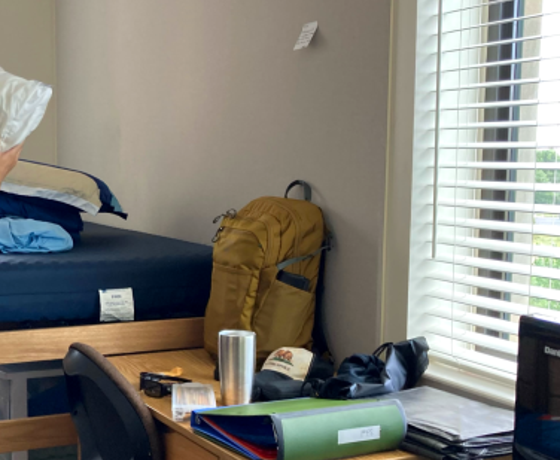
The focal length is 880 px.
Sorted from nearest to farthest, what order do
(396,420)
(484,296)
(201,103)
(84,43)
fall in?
1. (396,420)
2. (484,296)
3. (201,103)
4. (84,43)

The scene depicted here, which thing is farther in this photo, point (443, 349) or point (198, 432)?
point (443, 349)

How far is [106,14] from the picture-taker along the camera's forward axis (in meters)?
3.74

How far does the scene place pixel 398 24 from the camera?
2.04m

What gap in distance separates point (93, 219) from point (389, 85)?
7.71 feet

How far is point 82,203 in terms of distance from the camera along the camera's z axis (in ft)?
9.03

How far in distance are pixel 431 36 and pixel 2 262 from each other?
1234mm

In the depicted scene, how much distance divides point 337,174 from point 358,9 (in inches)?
16.0

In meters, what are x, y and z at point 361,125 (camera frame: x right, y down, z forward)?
(0.20, -0.25, 2.17)

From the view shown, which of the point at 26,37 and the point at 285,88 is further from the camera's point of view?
the point at 26,37

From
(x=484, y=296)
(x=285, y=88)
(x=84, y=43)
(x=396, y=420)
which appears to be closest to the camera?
(x=396, y=420)

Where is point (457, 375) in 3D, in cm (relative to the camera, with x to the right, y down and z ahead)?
(40, 33, 197)

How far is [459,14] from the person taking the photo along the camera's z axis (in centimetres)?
198

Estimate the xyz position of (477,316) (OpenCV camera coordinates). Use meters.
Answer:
(0.43, 0.19, 1.94)

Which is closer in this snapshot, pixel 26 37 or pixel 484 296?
pixel 484 296

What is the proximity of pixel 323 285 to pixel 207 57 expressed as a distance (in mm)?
974

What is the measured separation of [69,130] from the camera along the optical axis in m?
4.26

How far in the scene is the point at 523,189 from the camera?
5.91ft

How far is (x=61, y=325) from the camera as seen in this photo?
2.39 meters

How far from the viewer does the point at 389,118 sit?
6.80 feet

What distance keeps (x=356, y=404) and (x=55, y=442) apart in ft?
3.71

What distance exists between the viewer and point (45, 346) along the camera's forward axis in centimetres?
228

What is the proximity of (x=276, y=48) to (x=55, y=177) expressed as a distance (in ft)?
2.66
